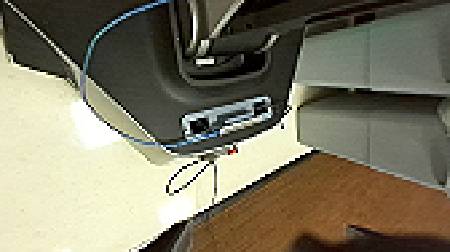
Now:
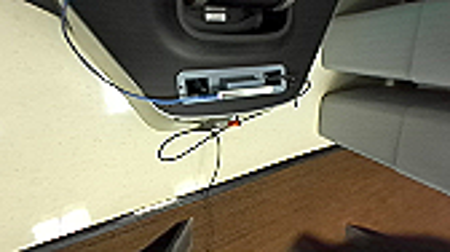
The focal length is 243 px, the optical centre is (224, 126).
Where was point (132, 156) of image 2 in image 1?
[133, 192]
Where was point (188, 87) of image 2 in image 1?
[191, 127]
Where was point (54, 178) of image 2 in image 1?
[58, 226]
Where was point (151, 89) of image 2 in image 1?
[162, 135]
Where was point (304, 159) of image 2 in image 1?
[289, 167]
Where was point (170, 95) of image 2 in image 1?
[177, 137]
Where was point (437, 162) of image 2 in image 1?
[402, 155]
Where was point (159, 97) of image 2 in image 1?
[170, 142]
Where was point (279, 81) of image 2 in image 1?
[266, 109]
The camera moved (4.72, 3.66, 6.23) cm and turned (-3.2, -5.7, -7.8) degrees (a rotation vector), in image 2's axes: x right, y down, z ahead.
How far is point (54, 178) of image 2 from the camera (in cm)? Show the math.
Match in image 1: (58, 226)
Lens distortion: small
Without the rotation = (58, 226) rotated by (3.2, 5.7, 7.8) degrees = (84, 185)
Parallax in x = 84 - 54 = 30 px
Pixels from centre = 84 - 224 = -140 px
Depth = (focal length * move right - pixels from centre * move ahead) / parallax = (243 * 4.72 - (-140) * 6.23) / 30 = (1146.96 - (-872.2)) / 30 = 2019.16 / 30 = 67.3 cm
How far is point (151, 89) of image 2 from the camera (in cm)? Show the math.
Match in image 1: (162, 135)
Lens distortion: small
Without the rotation = (162, 135) rotated by (3.2, 5.7, 7.8) degrees = (187, 115)
Parallax in x = 187 - 151 = 36 px
Pixels from centre = 187 - 224 = -37 px
Depth = (focal length * move right - pixels from centre * move ahead) / parallax = (243 * 4.72 - (-37) * 6.23) / 36 = (1146.96 - (-230.51)) / 36 = 1377.47 / 36 = 38.3 cm
